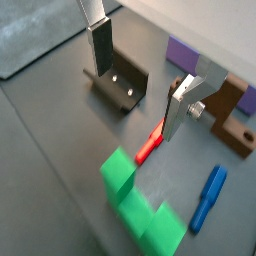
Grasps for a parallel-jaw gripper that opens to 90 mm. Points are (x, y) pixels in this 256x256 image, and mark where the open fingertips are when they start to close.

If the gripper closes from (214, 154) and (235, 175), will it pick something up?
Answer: No

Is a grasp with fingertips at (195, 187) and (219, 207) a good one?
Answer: Yes

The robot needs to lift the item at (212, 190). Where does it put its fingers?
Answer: [[194, 187], [218, 211]]

